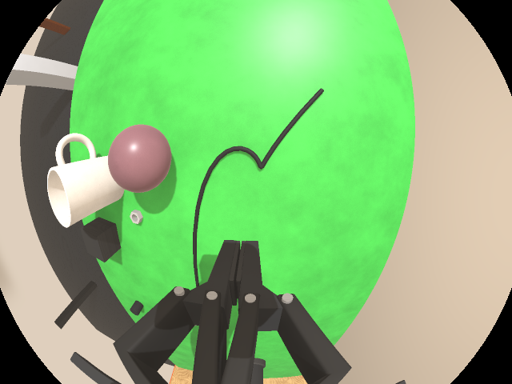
the nut depth estimate: 7.3 inches
claw tip to the cap distance: 13.0 inches
sideways alignment to the mug: 6.5 inches left
fingertip-nearest of the block, pixel <334, 124>: Pixel <334, 124>
